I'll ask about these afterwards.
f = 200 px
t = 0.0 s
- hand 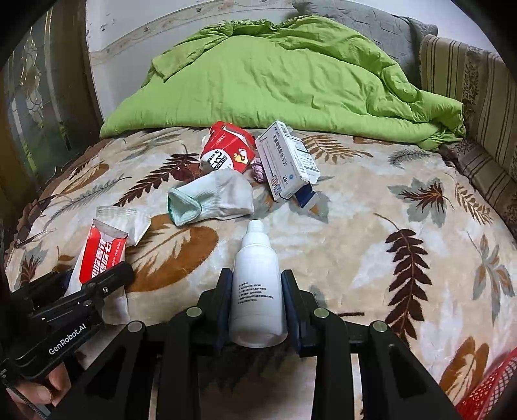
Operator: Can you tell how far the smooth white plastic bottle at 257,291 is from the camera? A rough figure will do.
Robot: 92 mm
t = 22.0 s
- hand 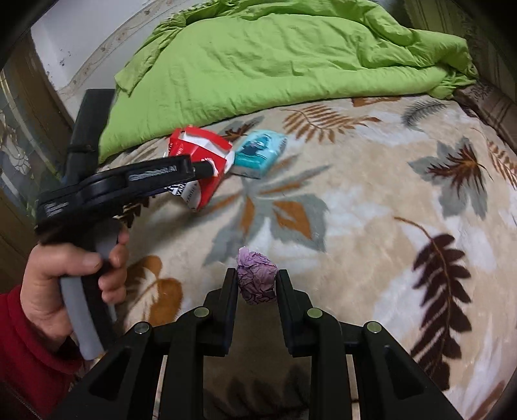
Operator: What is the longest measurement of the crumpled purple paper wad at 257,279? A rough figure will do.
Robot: 31 mm
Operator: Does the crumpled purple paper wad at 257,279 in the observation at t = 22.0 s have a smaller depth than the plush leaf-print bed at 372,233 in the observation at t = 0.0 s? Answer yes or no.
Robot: Yes
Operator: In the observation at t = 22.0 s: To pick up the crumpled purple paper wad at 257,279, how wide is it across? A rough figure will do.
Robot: 22 mm
